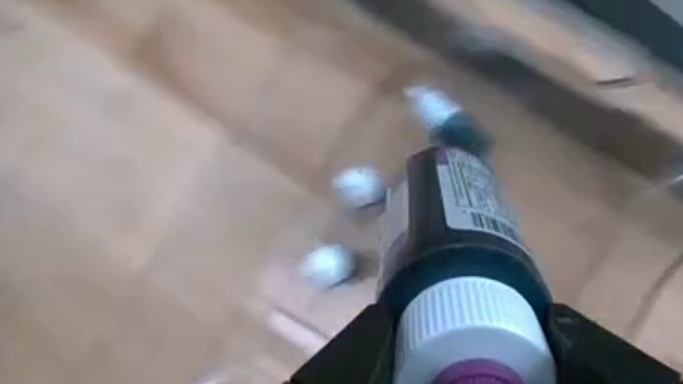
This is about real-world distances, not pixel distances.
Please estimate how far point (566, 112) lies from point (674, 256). ~8.9 centimetres
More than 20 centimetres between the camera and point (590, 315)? yes
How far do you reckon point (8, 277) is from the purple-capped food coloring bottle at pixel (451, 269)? ~32.8 centimetres
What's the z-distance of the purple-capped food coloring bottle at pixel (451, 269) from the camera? ~10.3 centimetres
